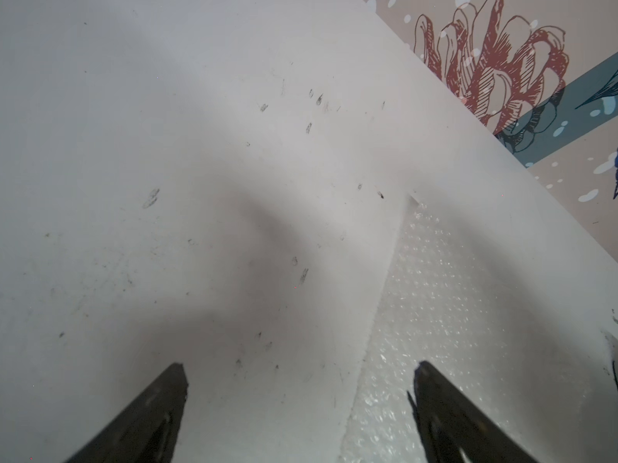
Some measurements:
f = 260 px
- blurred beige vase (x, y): can't see any blurred beige vase
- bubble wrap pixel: [430, 320]
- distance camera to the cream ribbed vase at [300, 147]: not in this picture
